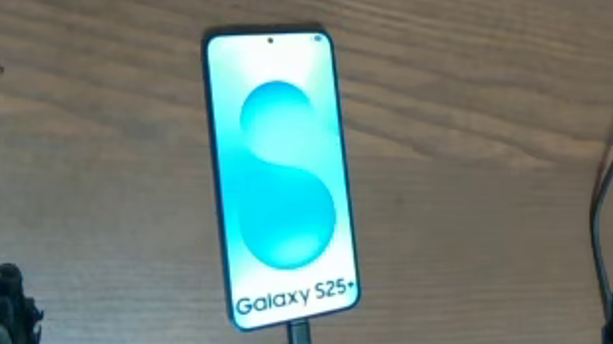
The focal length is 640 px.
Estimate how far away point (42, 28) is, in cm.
31.4
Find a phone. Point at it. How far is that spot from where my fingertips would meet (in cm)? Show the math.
Where the fingertips would meet: at (317, 333), depth ≈ 9.5 cm
Phone: at (272, 95), depth ≈ 34.7 cm
Ahead = object depth - fingertip depth = 34.7 - 9.5 = 25.2 cm
Right of the fingertips ≈ -2.7 cm
Down from the fingertips ≈ -4.0 cm
Distance = √(ahead² + right² + down²) = √(25.2² + (-2.7)² + (-4.0)²) = 25.7 cm
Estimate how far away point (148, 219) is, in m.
0.324
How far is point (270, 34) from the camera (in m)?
0.352
